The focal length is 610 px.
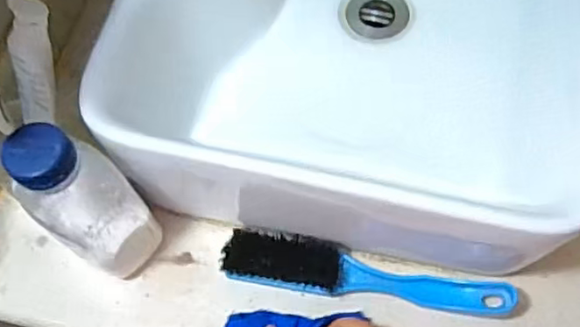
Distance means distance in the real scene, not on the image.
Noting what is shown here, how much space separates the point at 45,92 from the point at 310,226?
0.227m

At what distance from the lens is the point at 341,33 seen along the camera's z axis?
0.578m

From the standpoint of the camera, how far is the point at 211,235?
1.665 ft

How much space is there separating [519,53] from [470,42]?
4.7cm

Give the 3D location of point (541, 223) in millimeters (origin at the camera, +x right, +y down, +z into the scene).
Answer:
(160, 38, 377)

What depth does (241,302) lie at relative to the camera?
1.600ft

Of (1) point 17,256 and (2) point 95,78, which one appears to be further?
(1) point 17,256

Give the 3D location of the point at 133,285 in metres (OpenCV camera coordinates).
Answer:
(-0.127, 0.100, 0.503)

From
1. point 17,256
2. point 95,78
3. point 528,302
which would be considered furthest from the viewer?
point 17,256

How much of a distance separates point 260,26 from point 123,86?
16.4 cm

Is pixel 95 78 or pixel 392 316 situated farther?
pixel 392 316

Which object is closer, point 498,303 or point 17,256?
point 498,303

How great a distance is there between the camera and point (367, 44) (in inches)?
22.60

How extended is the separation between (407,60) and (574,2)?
14.8 cm

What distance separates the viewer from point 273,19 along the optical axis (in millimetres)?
570

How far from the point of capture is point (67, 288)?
0.510m

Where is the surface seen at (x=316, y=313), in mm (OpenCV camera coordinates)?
(22, 120, 484)

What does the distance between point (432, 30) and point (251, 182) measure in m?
0.220

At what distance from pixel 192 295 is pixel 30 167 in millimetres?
177

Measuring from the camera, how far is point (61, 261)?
0.517 meters

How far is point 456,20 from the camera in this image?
1.837ft

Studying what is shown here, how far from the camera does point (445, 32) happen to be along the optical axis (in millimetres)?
557

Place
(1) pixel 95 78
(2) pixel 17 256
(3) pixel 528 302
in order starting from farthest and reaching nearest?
(2) pixel 17 256, (3) pixel 528 302, (1) pixel 95 78
